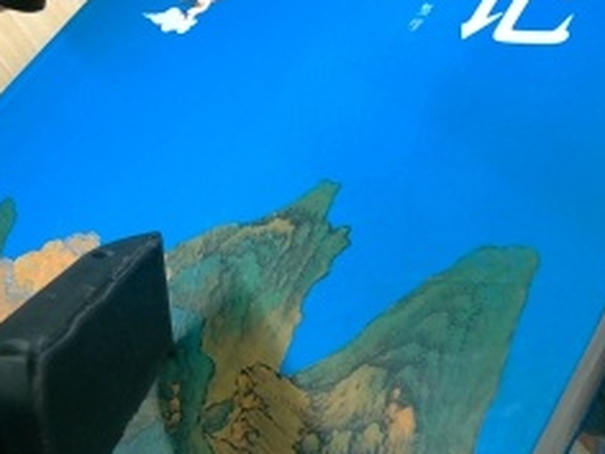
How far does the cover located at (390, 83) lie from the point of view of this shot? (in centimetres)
That's 12.1 centimetres.
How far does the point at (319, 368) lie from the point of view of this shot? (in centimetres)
That's 8.8 centimetres.
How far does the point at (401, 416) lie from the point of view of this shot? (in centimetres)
That's 7.9 centimetres.
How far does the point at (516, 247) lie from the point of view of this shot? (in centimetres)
That's 8.5 centimetres.
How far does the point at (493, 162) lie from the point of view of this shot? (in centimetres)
That's 9.4 centimetres.
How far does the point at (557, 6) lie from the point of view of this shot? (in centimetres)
That's 11.2 centimetres.
